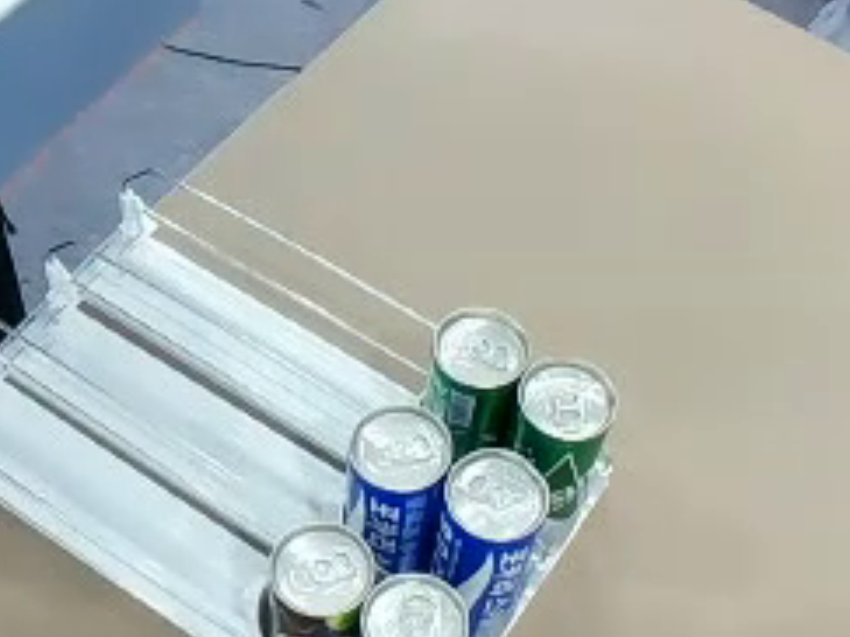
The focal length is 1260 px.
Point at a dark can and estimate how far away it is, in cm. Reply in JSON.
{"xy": [414, 617], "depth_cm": 59.8}
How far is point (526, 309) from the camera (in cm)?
84.2
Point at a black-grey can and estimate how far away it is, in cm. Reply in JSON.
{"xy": [323, 565], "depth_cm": 60.9}
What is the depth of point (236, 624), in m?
0.72
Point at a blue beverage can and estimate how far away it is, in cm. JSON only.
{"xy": [400, 449], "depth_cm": 62.3}
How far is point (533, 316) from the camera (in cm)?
84.0
